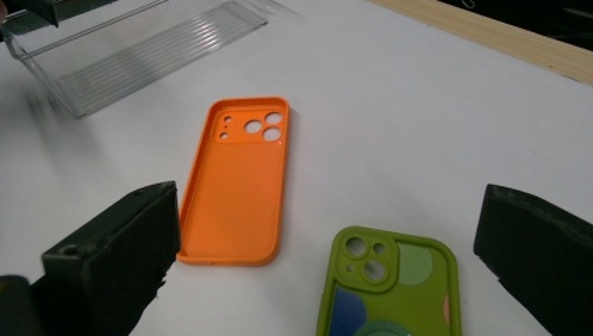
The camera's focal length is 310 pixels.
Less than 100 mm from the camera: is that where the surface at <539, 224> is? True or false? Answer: true
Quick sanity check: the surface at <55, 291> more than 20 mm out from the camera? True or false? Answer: true
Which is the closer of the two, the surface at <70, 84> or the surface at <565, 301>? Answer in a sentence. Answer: In this photo, of the surface at <70, 84> and the surface at <565, 301>, the one closer to the camera is the surface at <565, 301>.
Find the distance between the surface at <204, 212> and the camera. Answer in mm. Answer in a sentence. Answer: The estimated depth of the surface at <204, 212> from the camera is 227 mm.
